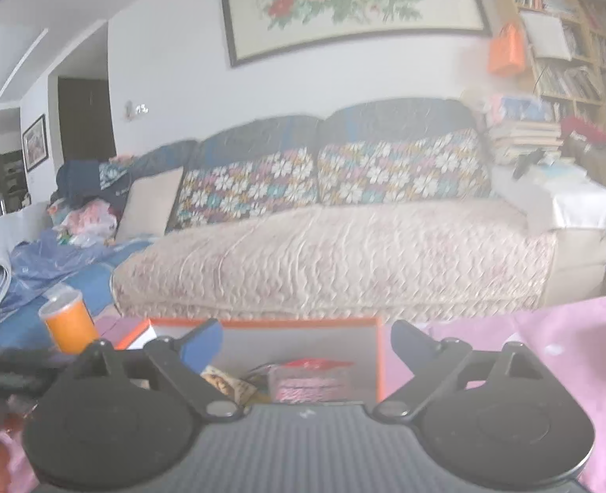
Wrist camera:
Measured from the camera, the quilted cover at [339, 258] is 30.4in away.
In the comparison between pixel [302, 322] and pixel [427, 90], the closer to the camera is pixel [302, 322].
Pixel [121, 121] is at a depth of 75.3in.
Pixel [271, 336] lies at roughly 11.7in from the camera.
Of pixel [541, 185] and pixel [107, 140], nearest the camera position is pixel [541, 185].
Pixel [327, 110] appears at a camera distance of 60.3in.
